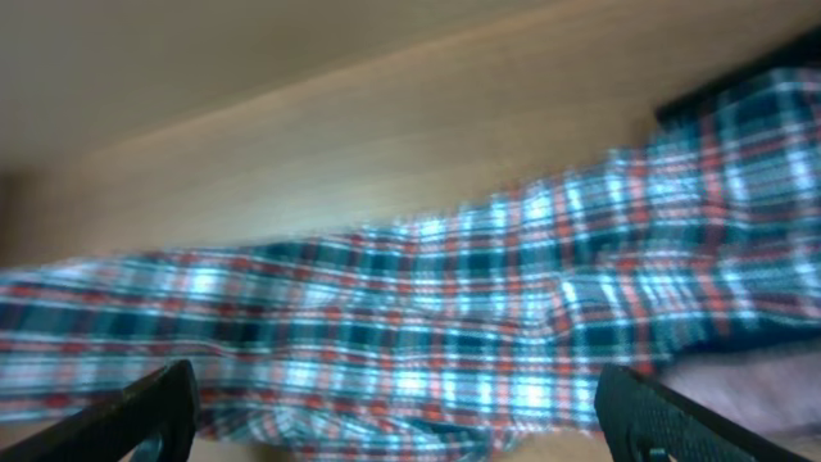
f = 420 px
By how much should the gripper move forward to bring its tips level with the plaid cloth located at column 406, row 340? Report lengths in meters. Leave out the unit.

0.209

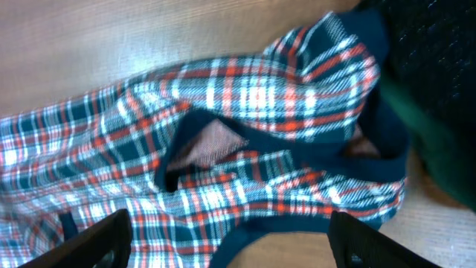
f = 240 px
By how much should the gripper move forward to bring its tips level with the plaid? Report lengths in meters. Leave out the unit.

0.188

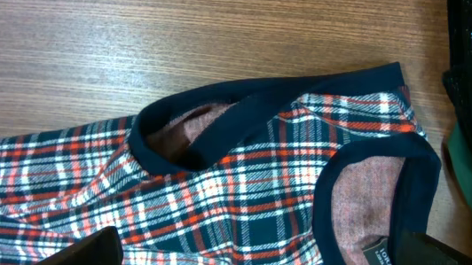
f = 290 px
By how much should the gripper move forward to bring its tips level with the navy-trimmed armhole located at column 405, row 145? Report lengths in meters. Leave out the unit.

0.110

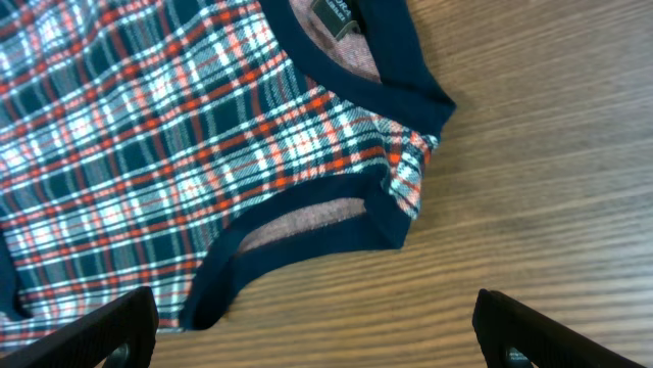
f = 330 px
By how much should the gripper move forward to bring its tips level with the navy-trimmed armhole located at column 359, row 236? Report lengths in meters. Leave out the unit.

0.105

